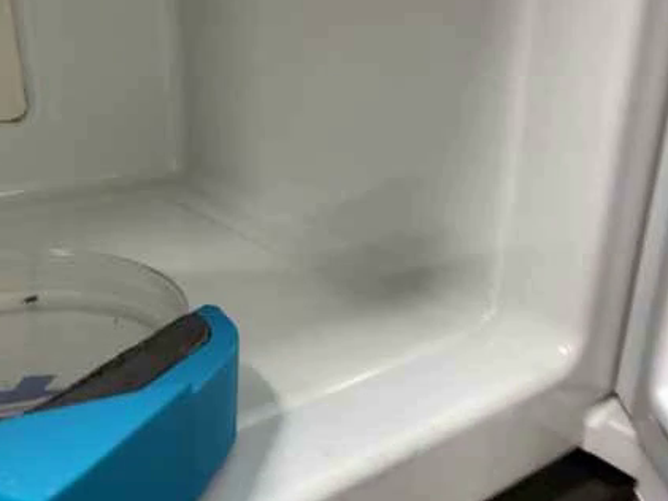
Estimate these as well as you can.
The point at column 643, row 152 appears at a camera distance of 195 mm.
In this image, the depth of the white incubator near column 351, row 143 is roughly 286 mm.
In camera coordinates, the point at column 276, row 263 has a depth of 296 mm.
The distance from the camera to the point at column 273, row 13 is 313 mm.
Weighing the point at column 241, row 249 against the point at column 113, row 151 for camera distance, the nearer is the point at column 241, row 249.
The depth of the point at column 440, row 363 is 222 mm.
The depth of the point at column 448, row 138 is 245 mm.
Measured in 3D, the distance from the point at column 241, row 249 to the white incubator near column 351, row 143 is 68 mm.
